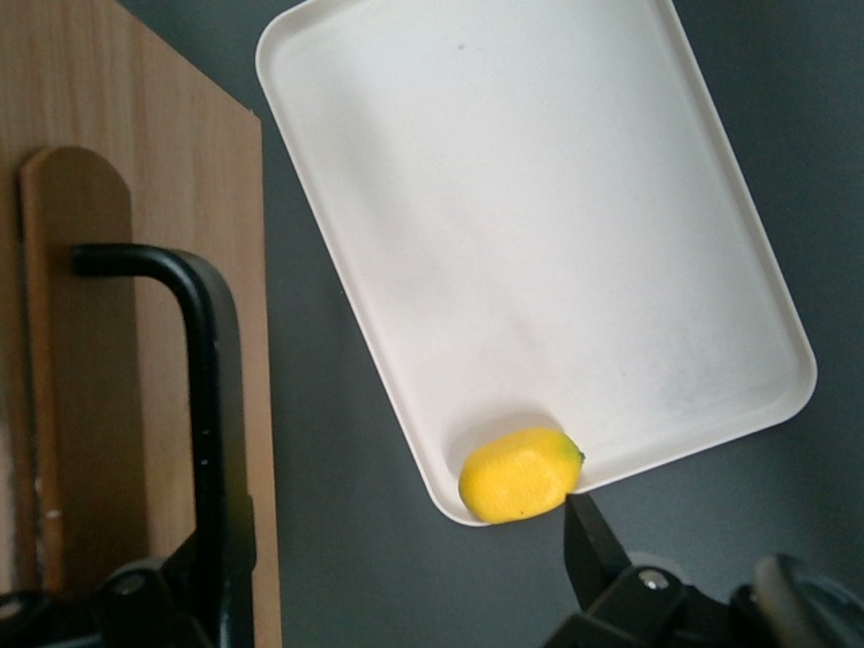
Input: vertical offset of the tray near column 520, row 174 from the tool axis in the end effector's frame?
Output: 13 cm up
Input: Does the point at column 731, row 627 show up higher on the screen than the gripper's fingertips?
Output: no
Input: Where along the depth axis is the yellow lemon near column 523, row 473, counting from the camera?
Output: 32 cm
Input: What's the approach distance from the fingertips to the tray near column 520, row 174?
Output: 22 cm
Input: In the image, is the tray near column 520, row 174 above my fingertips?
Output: yes
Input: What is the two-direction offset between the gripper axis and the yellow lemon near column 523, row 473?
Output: 6 cm right; 6 cm down
